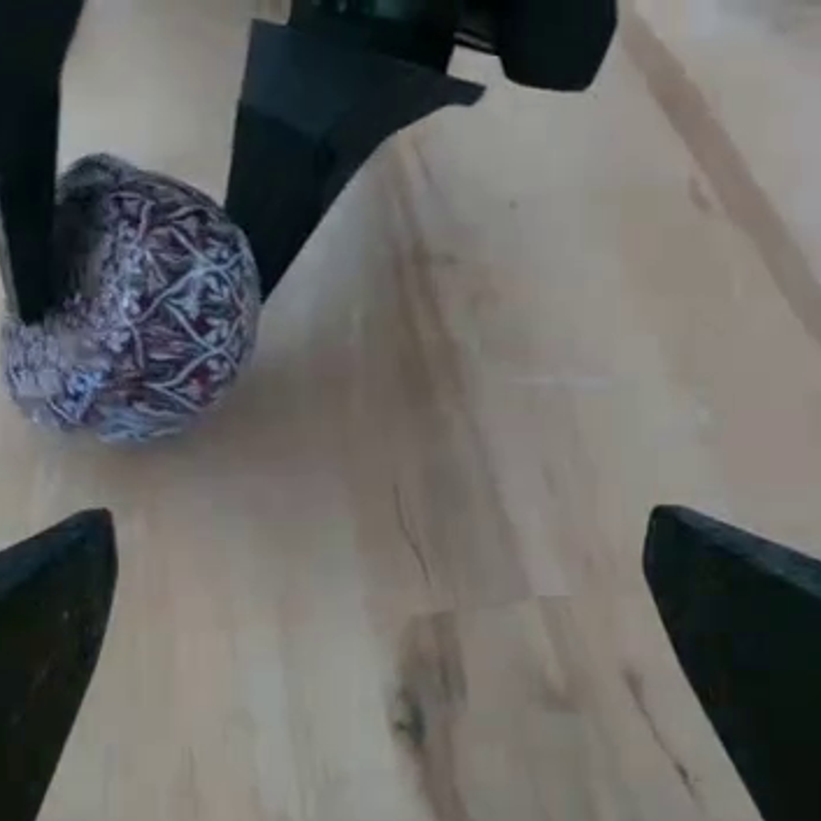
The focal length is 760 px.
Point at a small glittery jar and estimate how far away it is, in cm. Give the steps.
Pixel: (119, 370)
Edges: (92, 429), (187, 184)
Size in pixels = sqrt((187 - 92)^2 + (429 - 184)^2) = 263 px
Physical size: about 5.3 cm
Distance from the camera = focal length * physical size / size in pixels = 760 * 5.3 / 263 = 15.3 cm
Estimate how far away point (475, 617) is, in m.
0.161
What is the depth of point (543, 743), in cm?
14.7
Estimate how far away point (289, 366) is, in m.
0.202
